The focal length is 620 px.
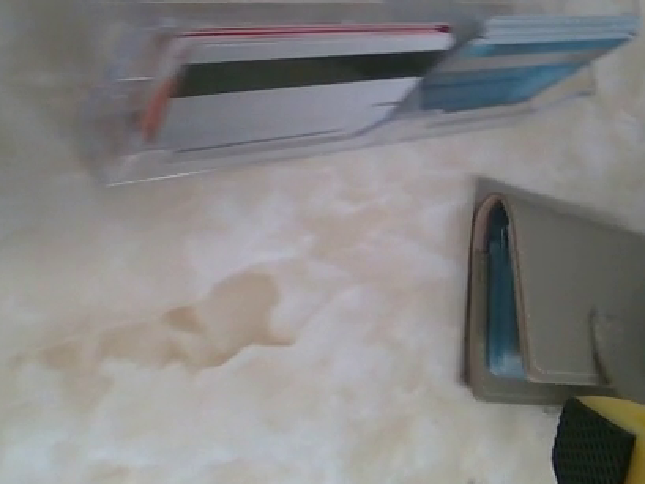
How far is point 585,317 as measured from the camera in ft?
0.851

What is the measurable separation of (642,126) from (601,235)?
0.091m

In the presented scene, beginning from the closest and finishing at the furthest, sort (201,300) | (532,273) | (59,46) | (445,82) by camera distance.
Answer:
(59,46)
(201,300)
(445,82)
(532,273)

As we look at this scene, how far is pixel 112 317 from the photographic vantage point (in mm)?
175

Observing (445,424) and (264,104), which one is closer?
(264,104)

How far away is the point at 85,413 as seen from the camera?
0.559ft

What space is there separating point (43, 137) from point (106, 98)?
2.2 centimetres

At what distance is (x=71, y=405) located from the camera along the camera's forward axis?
0.168m

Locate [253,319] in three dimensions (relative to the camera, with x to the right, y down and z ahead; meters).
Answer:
(-0.023, 0.025, 0.201)

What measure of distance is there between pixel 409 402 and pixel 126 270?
0.118m

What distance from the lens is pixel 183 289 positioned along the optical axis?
7.39 inches

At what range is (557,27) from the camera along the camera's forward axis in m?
0.205

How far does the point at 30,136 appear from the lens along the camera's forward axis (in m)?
0.162

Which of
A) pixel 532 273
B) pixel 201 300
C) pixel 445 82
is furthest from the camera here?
pixel 532 273

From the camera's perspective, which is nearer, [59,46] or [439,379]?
[59,46]

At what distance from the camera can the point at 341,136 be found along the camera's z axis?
21.5cm

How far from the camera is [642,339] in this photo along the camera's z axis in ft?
0.940

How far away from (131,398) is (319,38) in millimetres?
113

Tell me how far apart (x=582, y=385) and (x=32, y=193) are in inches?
8.28

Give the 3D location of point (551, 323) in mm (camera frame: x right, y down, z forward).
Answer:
(85, 30, 244)

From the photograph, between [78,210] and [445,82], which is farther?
[445,82]

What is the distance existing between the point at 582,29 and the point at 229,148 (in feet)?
0.415

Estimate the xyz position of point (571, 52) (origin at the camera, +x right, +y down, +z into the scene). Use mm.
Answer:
(88, -67, 223)
